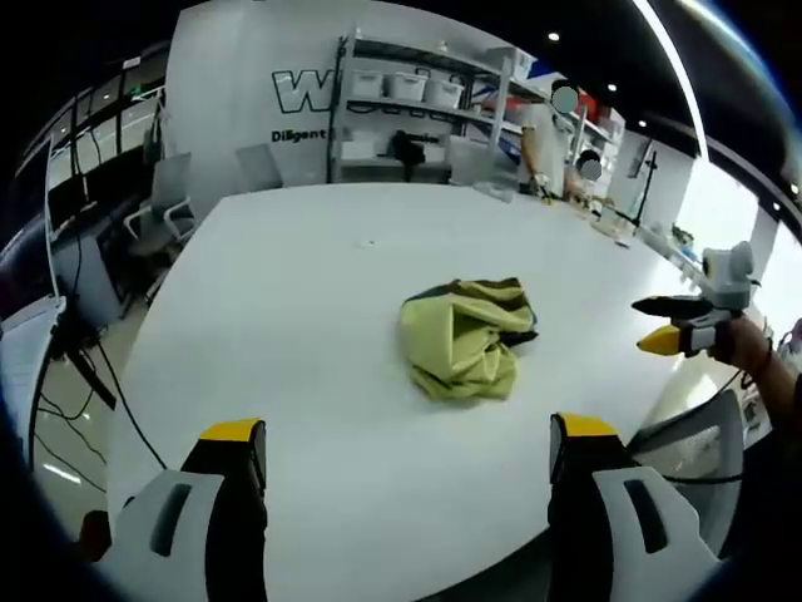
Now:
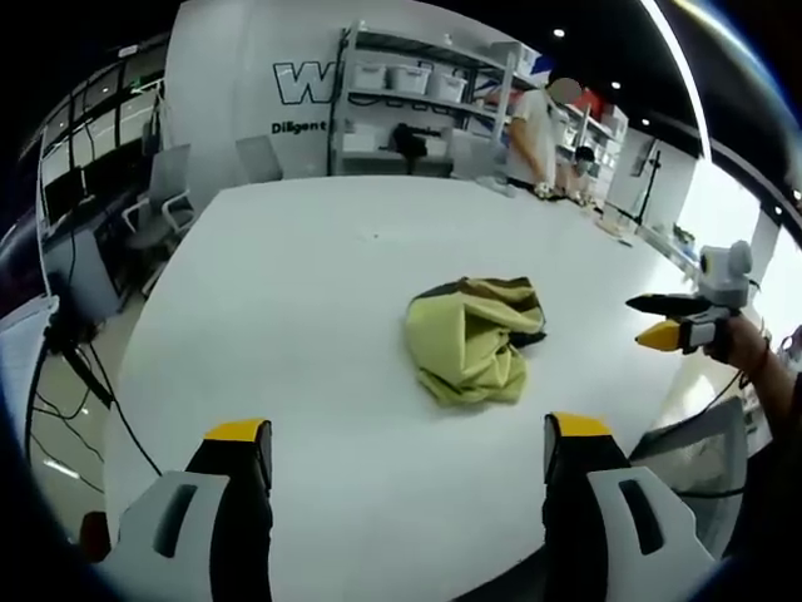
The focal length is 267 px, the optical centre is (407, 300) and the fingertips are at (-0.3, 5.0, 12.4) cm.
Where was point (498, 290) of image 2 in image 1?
[488, 291]
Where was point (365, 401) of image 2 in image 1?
[359, 398]
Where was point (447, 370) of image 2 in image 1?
[437, 367]
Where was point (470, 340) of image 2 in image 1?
[458, 338]
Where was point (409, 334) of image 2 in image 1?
[402, 334]
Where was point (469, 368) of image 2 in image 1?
[457, 364]
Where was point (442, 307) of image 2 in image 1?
[432, 308]
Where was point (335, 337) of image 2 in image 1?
[331, 338]
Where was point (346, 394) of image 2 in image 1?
[341, 392]
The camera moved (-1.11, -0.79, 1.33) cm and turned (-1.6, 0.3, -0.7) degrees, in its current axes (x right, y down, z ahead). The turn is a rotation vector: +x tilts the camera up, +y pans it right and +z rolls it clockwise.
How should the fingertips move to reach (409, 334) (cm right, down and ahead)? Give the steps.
Same point in image 1: (402, 334)
Lens distortion: too large to triangulate
Estimated depth ~ 31.7 cm
Right of the camera = (x - centre x) * depth / focal length = (409 - 407) * 31.7 / 267 = 0.2 cm
Down from the camera = (y - centre y) * depth / focal length = (334 - 300) * 31.7 / 267 = 4.0 cm
Offset = (right, down, depth) - fingertips = (0.2, 4.0, 31.7) - (-0.3, 5.0, 12.4) = (0.5, -1.0, 19.3) cm
Between the fingers? no
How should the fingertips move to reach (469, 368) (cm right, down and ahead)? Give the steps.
Same point in image 1: (457, 364)
Lens distortion: too large to triangulate
Estimated depth ~ 25.5 cm
Right of the camera ~ 6.2 cm
Down from the camera ~ 6.7 cm
Offset = (right, down, depth) - fingertips = (6.2, 6.7, 25.5) - (-0.3, 5.0, 12.4) = (6.5, 1.7, 13.1) cm
Between the fingers? no
